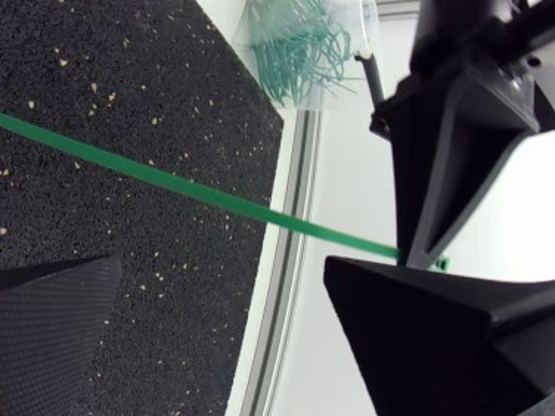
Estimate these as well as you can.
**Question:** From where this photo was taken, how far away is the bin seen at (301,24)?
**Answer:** 35.3 centimetres

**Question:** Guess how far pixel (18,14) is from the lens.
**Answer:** 13.6 centimetres

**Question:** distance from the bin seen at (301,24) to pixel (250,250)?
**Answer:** 29.0 centimetres

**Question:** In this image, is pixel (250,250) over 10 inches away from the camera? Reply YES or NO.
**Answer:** YES

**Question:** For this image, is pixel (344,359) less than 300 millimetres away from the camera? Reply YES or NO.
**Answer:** NO

